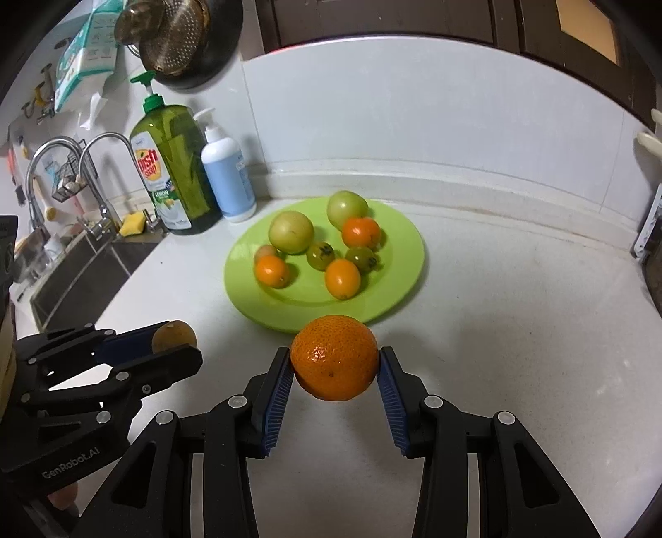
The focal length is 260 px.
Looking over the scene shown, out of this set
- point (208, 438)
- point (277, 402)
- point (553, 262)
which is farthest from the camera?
point (553, 262)

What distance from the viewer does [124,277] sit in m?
0.350

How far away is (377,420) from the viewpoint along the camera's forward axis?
16.3 cm

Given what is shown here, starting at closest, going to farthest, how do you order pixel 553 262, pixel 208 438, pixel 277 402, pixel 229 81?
pixel 208 438, pixel 277 402, pixel 553 262, pixel 229 81

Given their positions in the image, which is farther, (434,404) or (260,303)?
(260,303)

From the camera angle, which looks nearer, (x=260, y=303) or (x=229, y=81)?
(x=260, y=303)

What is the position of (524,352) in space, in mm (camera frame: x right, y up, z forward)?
(170, -61, 176)

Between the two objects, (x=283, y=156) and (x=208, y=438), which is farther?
(x=283, y=156)

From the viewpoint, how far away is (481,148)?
0.888 feet

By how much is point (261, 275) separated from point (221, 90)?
0.325 meters

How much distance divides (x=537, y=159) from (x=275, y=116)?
15.41 inches

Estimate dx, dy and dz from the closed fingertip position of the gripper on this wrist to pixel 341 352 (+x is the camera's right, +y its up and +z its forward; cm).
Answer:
(0.2, 0.9, -2.7)

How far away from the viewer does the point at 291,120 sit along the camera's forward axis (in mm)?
320

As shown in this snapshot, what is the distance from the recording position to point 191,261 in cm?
32.6

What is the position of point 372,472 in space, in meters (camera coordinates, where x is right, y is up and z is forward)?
(0.025, -0.127, 0.137)

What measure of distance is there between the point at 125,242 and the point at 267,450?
0.665 metres

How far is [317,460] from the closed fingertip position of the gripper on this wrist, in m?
0.088

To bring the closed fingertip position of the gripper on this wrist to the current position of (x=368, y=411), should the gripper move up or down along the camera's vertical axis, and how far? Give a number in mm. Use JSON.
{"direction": "down", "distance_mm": 56}

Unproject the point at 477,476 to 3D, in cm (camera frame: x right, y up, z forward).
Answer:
(10.0, -13.4, 11.8)

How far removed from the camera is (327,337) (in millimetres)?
106

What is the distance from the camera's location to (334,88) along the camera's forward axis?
0.884ft

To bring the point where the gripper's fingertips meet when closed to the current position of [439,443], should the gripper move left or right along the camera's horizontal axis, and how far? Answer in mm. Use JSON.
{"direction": "right", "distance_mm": 28}

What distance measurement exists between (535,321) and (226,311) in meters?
0.320

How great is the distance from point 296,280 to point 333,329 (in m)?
0.162

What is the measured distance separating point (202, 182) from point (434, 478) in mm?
426

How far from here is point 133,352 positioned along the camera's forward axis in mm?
115

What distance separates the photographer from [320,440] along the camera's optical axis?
157 mm
